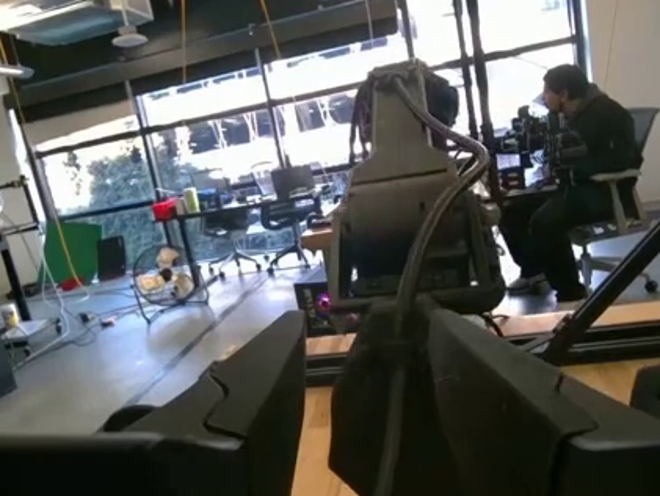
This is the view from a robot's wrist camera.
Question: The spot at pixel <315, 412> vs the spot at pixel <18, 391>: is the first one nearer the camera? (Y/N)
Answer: Y

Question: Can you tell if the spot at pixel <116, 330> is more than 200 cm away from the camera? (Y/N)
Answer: Y

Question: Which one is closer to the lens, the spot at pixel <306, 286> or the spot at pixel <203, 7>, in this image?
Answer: The spot at pixel <306, 286>

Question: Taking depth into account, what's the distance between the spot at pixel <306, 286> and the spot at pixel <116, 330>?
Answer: About 236 cm

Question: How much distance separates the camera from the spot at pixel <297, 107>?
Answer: About 475 cm

